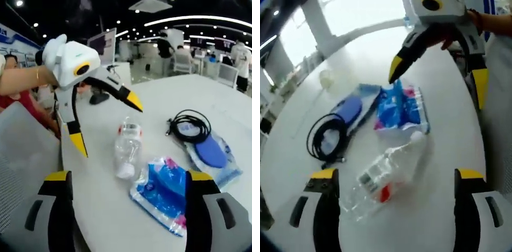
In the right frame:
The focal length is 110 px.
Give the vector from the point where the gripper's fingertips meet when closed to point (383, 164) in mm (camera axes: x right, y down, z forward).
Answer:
(-12, 2, 14)

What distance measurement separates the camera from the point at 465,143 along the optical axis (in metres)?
0.16

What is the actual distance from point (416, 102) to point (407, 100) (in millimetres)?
19

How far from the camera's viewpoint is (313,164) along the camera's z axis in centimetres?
23.1

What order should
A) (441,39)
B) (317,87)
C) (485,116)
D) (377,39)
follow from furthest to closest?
(377,39) > (317,87) > (485,116) > (441,39)

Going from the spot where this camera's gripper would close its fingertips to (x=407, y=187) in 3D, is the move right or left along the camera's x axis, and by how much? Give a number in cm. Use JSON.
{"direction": "right", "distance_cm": 2.5}

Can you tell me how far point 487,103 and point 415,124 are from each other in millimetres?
184

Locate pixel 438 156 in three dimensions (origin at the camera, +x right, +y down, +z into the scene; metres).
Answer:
(0.087, 0.052, 0.168)

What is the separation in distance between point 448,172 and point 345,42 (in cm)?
295.1

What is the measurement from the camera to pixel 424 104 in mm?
238

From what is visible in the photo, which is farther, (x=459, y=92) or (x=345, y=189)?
(x=459, y=92)

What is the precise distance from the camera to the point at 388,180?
12.3 cm

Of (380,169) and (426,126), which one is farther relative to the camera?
(426,126)

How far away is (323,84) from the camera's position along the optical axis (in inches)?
17.40

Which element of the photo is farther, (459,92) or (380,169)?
(459,92)

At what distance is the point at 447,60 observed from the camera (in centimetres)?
32.6

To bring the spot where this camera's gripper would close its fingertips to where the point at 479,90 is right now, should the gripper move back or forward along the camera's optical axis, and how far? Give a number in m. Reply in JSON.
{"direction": "back", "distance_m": 0.042}

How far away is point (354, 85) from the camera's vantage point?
37.0cm

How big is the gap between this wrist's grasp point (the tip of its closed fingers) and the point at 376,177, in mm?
27

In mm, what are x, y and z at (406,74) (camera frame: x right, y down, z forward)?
(64, -162, 322)

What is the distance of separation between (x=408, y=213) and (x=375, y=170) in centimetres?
9.0

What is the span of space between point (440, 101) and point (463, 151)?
126 mm

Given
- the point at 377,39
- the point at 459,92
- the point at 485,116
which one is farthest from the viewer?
the point at 377,39

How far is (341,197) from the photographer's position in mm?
170

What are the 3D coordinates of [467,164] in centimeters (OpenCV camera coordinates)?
(13.4, 6.6, 14.3)

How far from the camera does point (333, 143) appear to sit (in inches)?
9.31

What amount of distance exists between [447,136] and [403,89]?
0.551 ft
